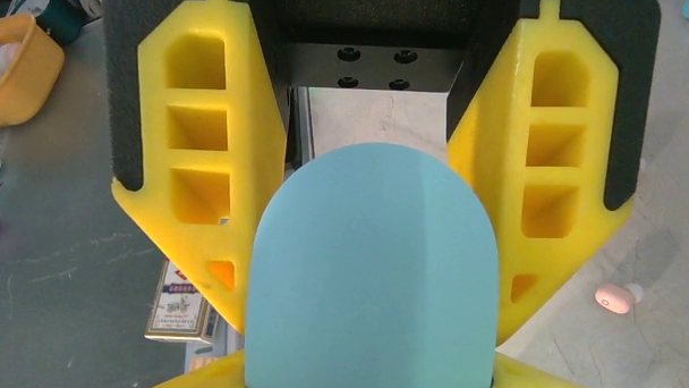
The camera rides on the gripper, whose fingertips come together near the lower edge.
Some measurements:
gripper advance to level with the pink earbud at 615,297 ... 15.9 cm
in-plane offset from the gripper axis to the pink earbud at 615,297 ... 16.1 cm to the right, 10.1 cm down
